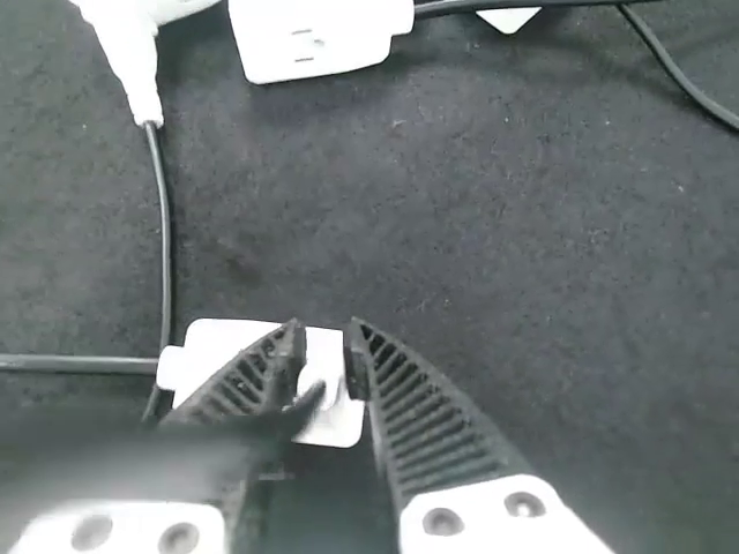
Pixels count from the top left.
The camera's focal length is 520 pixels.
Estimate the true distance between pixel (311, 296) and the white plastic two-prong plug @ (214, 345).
approximately 3.4 cm

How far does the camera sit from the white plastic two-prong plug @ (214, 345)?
approximately 13.8 cm

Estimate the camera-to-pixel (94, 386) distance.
approximately 15.2 cm

